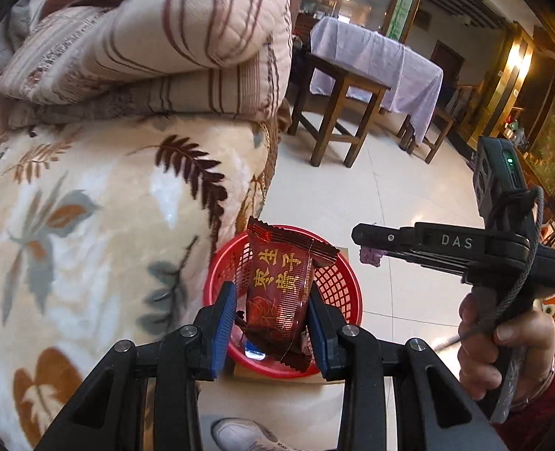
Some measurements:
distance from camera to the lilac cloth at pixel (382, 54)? 40.8 in
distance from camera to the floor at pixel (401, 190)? 43.7 in
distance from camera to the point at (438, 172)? 58.1 in
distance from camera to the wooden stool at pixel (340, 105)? 31.8 in
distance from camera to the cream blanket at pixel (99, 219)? 6.2 in
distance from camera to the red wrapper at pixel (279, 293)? 3.7 in
